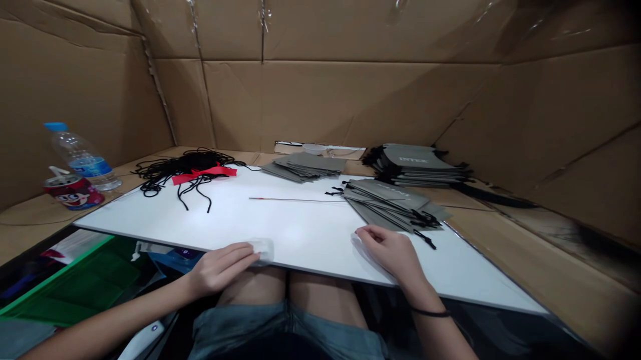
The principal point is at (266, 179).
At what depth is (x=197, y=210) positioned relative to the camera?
38.8cm

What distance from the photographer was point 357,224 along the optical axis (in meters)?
0.365

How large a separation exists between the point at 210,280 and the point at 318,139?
70.4 centimetres

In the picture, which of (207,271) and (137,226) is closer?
(207,271)

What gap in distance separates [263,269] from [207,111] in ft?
2.503

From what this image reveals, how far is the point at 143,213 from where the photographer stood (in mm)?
373

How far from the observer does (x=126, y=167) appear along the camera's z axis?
1.846 feet

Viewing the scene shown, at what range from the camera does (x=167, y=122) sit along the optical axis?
713 mm

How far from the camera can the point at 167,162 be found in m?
0.612

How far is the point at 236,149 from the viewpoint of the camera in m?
0.779

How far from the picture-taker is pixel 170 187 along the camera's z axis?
47.5 centimetres

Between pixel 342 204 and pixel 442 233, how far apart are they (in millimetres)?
212

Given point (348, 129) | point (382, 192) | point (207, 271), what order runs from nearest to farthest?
point (207, 271) → point (382, 192) → point (348, 129)

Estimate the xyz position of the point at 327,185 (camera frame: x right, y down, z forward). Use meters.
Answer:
(0.199, 0.028, 0.517)

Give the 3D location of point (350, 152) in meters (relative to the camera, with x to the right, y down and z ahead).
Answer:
(0.444, -0.191, 0.846)

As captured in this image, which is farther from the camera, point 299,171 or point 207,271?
point 299,171

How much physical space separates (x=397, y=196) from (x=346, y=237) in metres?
0.229

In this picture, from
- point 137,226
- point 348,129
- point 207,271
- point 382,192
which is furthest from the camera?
point 348,129

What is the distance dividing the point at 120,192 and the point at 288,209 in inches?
18.34

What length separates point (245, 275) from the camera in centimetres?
35.2

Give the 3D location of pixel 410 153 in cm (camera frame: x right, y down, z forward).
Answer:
(54.7, -13.2, 60.2)

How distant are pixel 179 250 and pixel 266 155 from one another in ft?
1.960

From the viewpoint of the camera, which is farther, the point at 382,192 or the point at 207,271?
the point at 382,192
